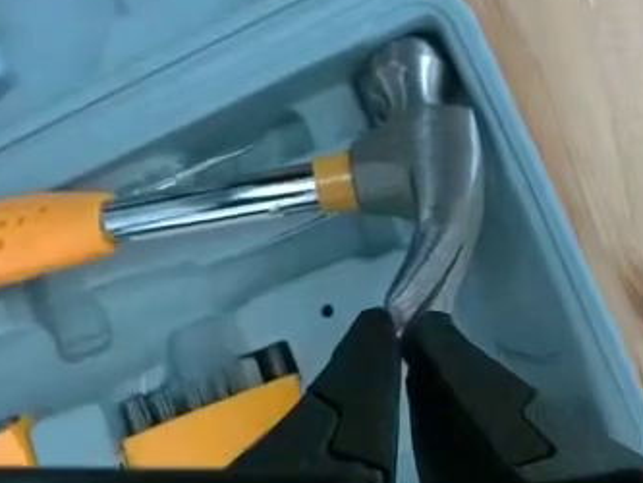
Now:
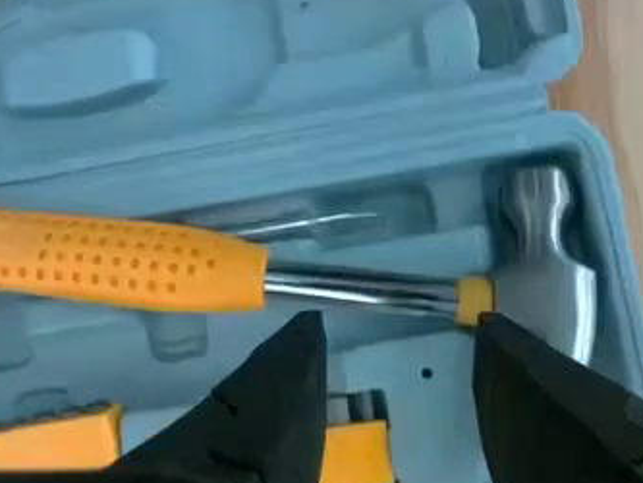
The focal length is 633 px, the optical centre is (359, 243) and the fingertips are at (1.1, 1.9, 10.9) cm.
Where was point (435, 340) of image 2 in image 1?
[331, 274]
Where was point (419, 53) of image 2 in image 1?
out of view
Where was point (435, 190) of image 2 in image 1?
[304, 109]
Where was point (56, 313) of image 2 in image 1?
out of view
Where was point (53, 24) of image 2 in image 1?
out of view
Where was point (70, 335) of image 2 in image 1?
out of view
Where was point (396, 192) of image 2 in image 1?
[268, 125]
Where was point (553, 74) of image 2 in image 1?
out of view
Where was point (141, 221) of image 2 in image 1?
out of view
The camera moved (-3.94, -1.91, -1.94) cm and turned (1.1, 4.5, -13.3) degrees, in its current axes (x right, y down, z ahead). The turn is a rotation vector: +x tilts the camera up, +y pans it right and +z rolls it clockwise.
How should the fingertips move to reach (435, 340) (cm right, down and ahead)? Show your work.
Same point in image 1: (331, 274)
Lens distortion: small
With the camera's turn undone = (331, 274) rotated by (-1.1, -4.5, 13.3) degrees = (273, 273)
Disparity in x = 273 − 435 = -162 px
Pixels from centre = 273 − 359 = -86 px
Depth = (focal length × move right − pixels from centre × move ahead) ÷ disparity = (633 × (-3.94) − (-86) × (-1.94)) ÷ (-162) = (-2494.02 − 166.84) ÷ (-162) = -2660.86 ÷ (-162) = 16.4 cm
Right of the camera = (x − centre x) × depth ÷ focal length = (435 − 359) × 16.4 ÷ 633 = 2.0 cm
Down from the camera = (y − centre y) × depth ÷ focal length = (340 − 243) × 16.4 ÷ 633 = 2.5 cm
Offset = (right, down, depth) − fingertips = (2.0, 2.5, 16.4) − (1.1, 1.9, 10.9) = (0.9, 0.6, 5.5) cm
Between the fingers? no
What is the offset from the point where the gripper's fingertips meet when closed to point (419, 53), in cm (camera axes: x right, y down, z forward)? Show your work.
Same point in image 1: out of view, so can't triangulate
Depth by eye ≈ 17.5 cm
Right of the camera = (x − centre x) × depth ÷ focal length = (419 − 359) × 17.5 ÷ 633 = 1.7 cm
Down from the camera = (y − centre y) × depth ÷ focal length = (53 − 243) × 17.5 ÷ 633 = -5.3 cm
Offset = (right, down, depth) − fingertips = (1.7, -5.3, 17.5) − (1.1, 1.9, 10.9) = (0.6, -7.2, 6.6) cm
Between the fingers? no
